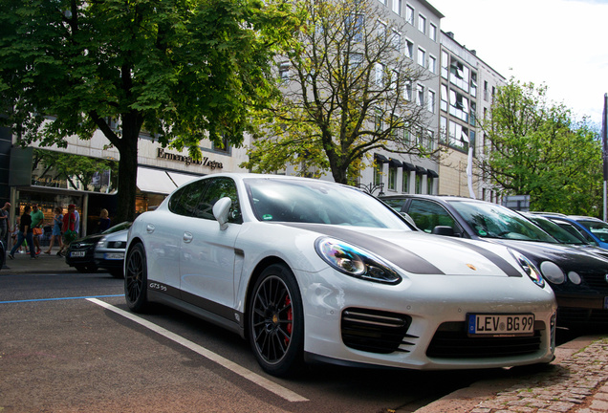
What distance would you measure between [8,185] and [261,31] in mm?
12029

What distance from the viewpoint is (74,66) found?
14242 mm

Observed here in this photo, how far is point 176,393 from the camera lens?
357 cm

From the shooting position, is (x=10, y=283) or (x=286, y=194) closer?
(x=286, y=194)

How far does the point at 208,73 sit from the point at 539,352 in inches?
463

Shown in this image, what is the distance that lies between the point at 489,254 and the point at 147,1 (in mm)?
11878

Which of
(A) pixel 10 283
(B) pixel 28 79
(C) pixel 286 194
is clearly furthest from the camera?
(B) pixel 28 79

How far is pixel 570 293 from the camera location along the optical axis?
5957 millimetres

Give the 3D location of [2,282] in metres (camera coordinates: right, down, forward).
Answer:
(-5.37, 1.35, 10.25)

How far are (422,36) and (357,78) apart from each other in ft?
83.5

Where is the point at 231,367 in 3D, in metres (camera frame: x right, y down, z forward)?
(-0.53, 1.18, 4.21)

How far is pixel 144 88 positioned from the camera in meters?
13.6

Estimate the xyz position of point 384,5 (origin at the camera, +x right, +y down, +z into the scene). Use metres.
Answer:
(5.79, -14.41, 41.22)

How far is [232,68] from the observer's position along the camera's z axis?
14477 mm

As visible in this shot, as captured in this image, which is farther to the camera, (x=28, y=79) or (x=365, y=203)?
(x=28, y=79)

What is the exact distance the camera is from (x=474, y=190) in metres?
52.6

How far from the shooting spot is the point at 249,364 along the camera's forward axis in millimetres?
4324

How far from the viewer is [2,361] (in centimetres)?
417

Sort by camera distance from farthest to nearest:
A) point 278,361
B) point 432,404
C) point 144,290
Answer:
point 144,290 → point 278,361 → point 432,404

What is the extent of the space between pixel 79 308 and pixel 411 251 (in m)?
4.49

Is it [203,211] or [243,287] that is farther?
[203,211]

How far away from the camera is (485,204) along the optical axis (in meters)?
7.91

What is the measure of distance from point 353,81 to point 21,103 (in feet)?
44.6
